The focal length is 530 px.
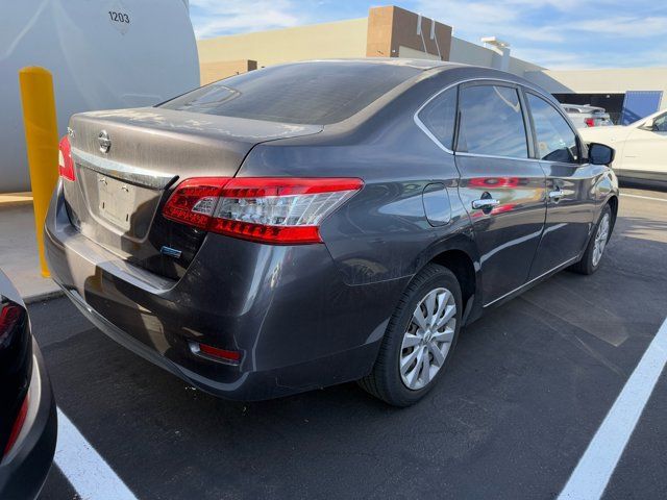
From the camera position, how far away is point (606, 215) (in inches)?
197

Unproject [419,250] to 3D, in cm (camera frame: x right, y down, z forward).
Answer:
(38, 0, 238)

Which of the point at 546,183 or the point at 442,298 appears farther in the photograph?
the point at 546,183

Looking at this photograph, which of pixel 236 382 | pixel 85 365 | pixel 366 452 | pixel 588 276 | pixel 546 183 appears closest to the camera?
pixel 236 382

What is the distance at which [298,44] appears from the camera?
98.1 feet

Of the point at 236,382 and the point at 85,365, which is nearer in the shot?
the point at 236,382

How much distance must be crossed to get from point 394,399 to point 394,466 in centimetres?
35

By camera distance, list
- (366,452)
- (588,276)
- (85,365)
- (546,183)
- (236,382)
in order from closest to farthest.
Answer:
1. (236,382)
2. (366,452)
3. (85,365)
4. (546,183)
5. (588,276)

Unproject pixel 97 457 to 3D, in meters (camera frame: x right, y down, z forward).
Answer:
(-1.01, 0.89, 2.28)

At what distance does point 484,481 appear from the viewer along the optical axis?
7.47 feet

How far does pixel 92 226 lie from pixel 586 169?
11.9ft

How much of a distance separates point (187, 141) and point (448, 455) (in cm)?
178

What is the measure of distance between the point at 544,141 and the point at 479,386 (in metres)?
1.79

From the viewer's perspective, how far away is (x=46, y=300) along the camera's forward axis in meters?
3.79

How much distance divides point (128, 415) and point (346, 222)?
4.79 ft

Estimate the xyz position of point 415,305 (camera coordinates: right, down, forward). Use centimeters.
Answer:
(39, 26, 251)

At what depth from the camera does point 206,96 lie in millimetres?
3020

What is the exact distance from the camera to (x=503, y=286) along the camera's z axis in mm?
3320

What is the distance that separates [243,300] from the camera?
1.87 metres

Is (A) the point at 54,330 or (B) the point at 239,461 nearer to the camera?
(B) the point at 239,461

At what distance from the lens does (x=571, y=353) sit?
3496 mm

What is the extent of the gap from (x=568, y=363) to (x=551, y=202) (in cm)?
107

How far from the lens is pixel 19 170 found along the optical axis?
5598mm
